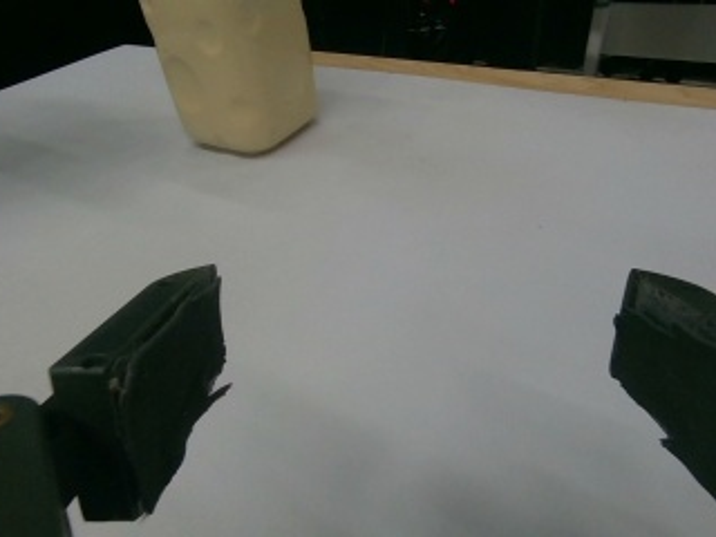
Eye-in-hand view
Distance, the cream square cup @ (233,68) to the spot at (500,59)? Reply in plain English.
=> It's about 171 cm.
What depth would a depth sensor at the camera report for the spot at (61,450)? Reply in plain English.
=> The camera is 6 cm from the spot at (61,450).
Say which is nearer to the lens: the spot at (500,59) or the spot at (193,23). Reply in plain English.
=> The spot at (193,23) is nearer.
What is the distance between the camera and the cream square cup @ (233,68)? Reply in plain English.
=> Looks like 30 cm.
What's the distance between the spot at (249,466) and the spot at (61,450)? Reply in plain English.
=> 11 cm
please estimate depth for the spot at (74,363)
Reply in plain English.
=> Approximately 6 cm.
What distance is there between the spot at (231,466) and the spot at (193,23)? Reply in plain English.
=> About 25 cm.
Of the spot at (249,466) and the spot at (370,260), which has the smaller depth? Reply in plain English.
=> That would be the spot at (249,466).
